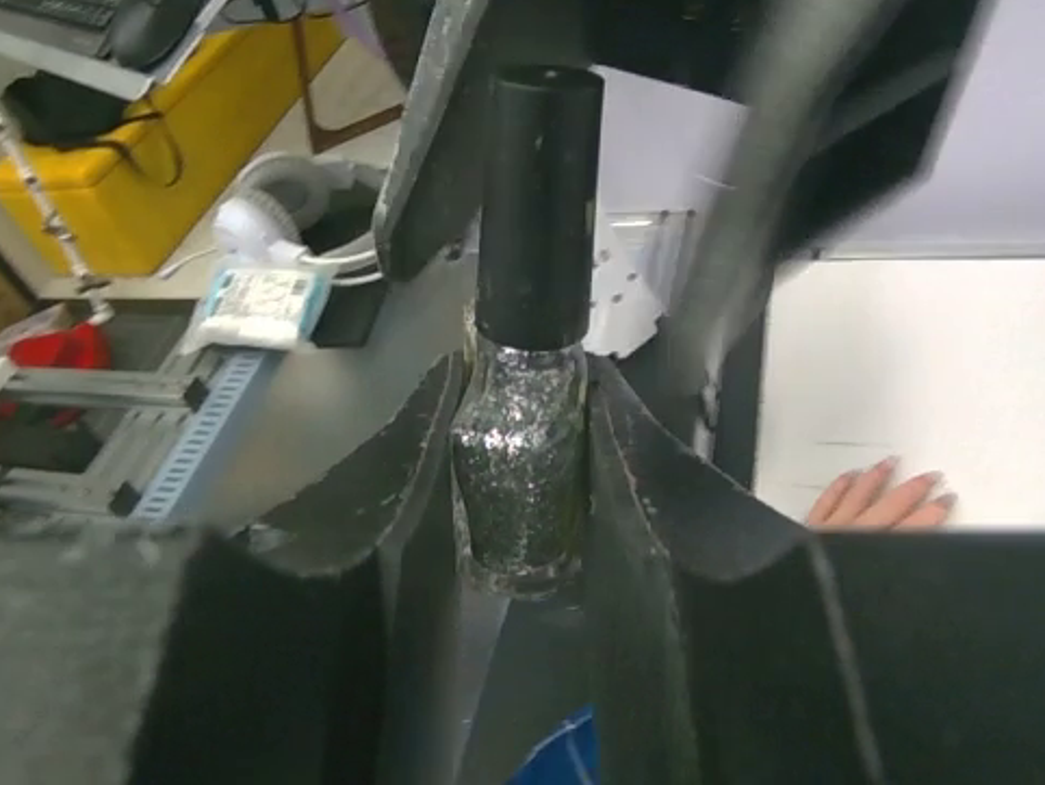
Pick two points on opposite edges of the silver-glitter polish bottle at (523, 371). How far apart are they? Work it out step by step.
Real size ≈ 6.8 cm
Edge pixels: (516, 597), (533, 70)
Size in pixels = sqrt((533 - 516)^2 + (597 - 70)^2) = 527 px
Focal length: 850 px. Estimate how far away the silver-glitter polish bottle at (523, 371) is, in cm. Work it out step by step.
Depth = focal length * real size / size in pixels = 850 * 6.8 / 527 = 11.0 cm
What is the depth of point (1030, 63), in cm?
69.8
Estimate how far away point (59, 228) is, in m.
2.300
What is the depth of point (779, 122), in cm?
11.1
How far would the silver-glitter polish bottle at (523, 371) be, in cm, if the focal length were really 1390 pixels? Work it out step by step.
Depth = focal length * real size / size in pixels = 1390 * 6.8 / 527 = 17.9 cm
